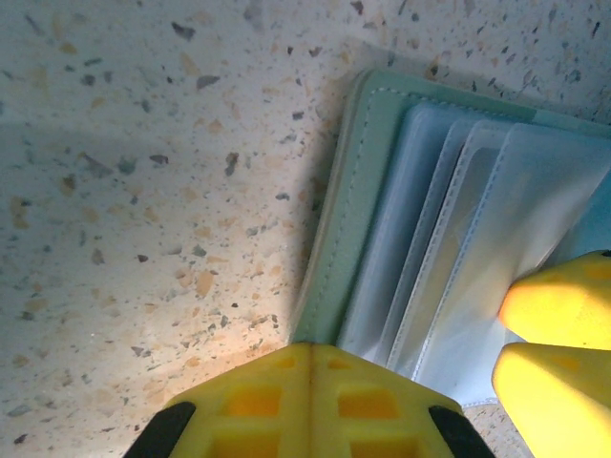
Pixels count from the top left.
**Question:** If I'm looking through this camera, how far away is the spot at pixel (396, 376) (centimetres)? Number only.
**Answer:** 7.3

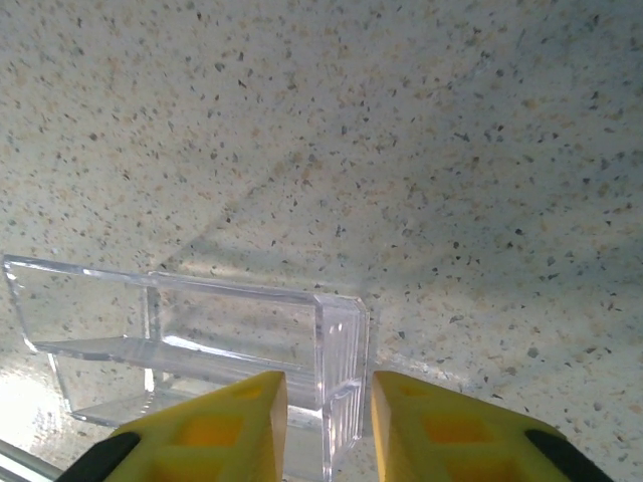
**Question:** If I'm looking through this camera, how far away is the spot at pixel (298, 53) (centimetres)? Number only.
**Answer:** 14.5

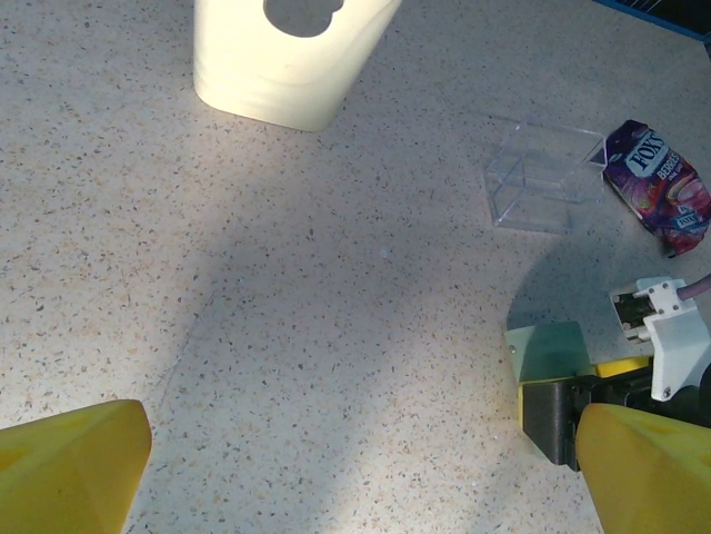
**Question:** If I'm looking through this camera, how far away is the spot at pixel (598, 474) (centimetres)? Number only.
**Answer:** 8.6

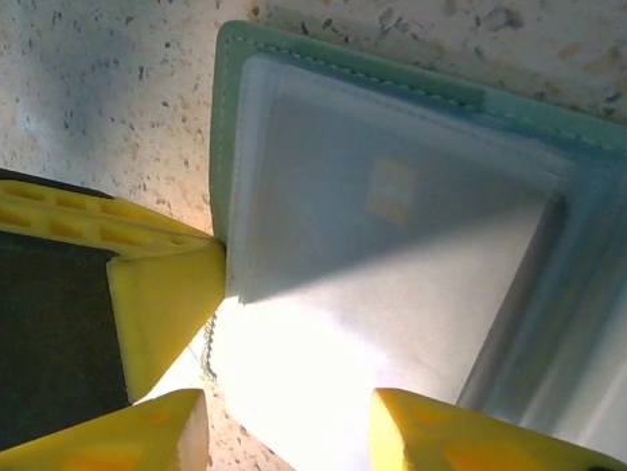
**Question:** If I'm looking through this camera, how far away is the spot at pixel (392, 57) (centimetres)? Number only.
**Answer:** 9.6

